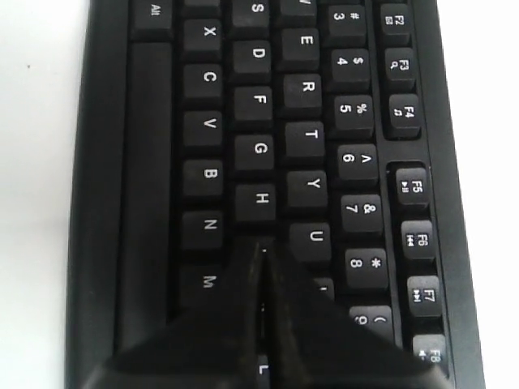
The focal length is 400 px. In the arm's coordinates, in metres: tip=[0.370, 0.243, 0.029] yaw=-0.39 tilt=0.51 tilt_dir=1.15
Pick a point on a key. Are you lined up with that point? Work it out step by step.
Key: at (203, 226)
Where the gripper would land: (261, 283)
Gap right in the picture ≈ -0.021 m
Gap up in the picture ≈ 0.019 m
Picture right, in the arm's axes = (cos(yaw), sin(yaw)) = (cos(-0.39), sin(-0.39)) = (0.925, -0.380)
Picture up, in the arm's axes = (-sin(yaw), cos(yaw)) = (0.380, 0.925)
Move = gap right × picture right + gap up × picture up = -0.021 × (0.925, -0.380) + 0.019 × (0.380, 0.925) = (-0.012, 0.026) m
New position = tip + move = (0.370, 0.243) + (-0.012, 0.026) = (0.358, 0.269) m
Distance to move = √((-0.012)² + 0.026²) = 0.029 m
Lined up (within 0.02 m)? 0.029 ≥ 0.02, so no
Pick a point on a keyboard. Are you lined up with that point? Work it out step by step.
Keyboard: at (285, 121)
Where the gripper would land: (261, 283)
Gap right in the picture ≈ 0.009 m
Gap up in the picture ≈ 0.061 m
Picture right, in the arm's axes = (cos(yaw), sin(yaw)) = (cos(-0.39), sin(-0.39)) = (0.925, -0.380)
Picture up, in the arm's axes = (-sin(yaw), cos(yaw)) = (0.380, 0.925)
Move = gap right × picture right + gap up × picture up = 0.009 × (0.925, -0.380) + 0.061 × (0.380, 0.925) = (0.032, 0.053) m
New position = tip + move = (0.370, 0.243) + (0.032, 0.053) = (0.402, 0.296) m
Distance to move = √(0.032² + 0.053²) = 0.062 m
Lined up (within 0.02 m)? 0.062 ≥ 0.02, so no
